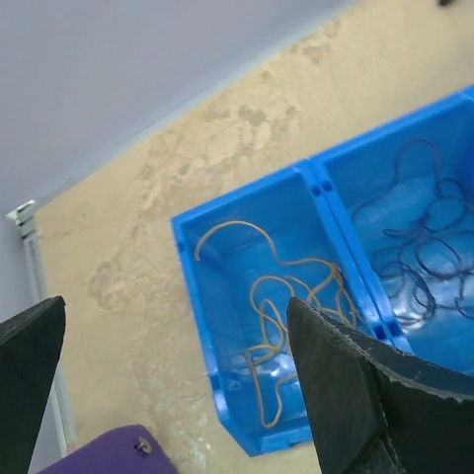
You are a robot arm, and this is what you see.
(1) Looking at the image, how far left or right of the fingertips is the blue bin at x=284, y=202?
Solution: Best guess: 0.104 meters to the right.
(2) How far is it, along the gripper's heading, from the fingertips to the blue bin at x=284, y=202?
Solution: 0.220 meters forward.
